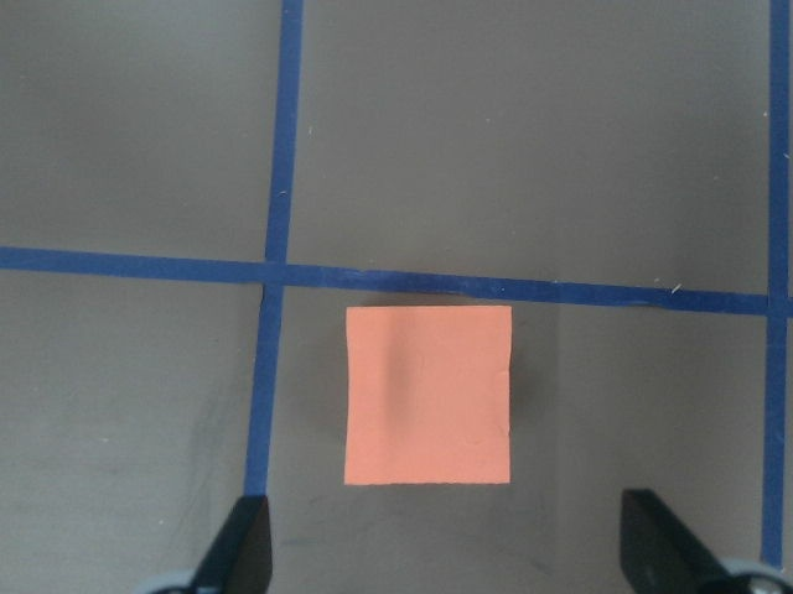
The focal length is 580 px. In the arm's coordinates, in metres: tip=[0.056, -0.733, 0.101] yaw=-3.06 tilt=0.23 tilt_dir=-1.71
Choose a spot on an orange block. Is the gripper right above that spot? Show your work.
Orange block: pixel (428, 415)
Going straight down, the gripper lands at: (429, 478)
Offset right in the picture ≈ 0.000 m
Offset up in the picture ≈ 0.021 m
Picture right, in the arm's axes = (cos(yaw), sin(yaw)) = (cos(-3.06), sin(-3.06)) = (-0.997, -0.082)
Picture up, in the arm's axes = (-sin(yaw), cos(yaw)) = (0.082, -0.997)
Move = offset right × picture right + offset up × picture up = 0.000 × (-0.997, -0.082) + 0.021 × (0.082, -0.997) = (0.002, -0.021) m
Target = tip + move = (0.056, -0.733) + (0.002, -0.021) = (0.058, -0.754) m
Length of the move = √(0.002² + (-0.021)²) = 0.021 m
Lined up (within 0.02 m)? 0.021 ≥ 0.02, so no
